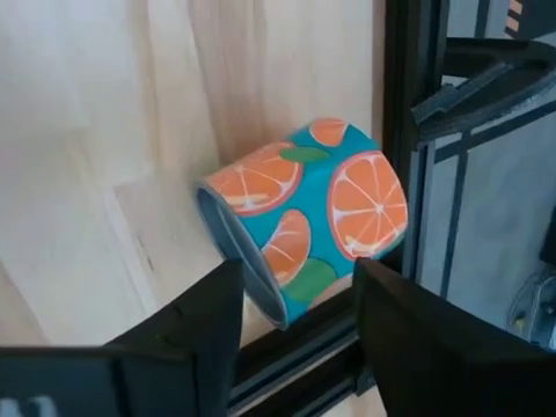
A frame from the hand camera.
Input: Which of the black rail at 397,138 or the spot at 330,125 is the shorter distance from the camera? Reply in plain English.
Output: Between the black rail at 397,138 and the spot at 330,125, the one closer to the camera is the spot at 330,125.
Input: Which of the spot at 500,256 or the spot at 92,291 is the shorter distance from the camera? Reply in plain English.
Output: Between the spot at 500,256 and the spot at 92,291, the one closer to the camera is the spot at 92,291.
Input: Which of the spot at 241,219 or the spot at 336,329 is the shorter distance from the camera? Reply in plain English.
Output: Between the spot at 241,219 and the spot at 336,329, the one closer to the camera is the spot at 241,219.
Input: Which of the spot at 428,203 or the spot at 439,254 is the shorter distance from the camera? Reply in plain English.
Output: Between the spot at 428,203 and the spot at 439,254, the one closer to the camera is the spot at 428,203.
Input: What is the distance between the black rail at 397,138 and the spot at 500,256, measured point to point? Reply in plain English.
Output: The distance from the black rail at 397,138 to the spot at 500,256 is 2.710 meters.
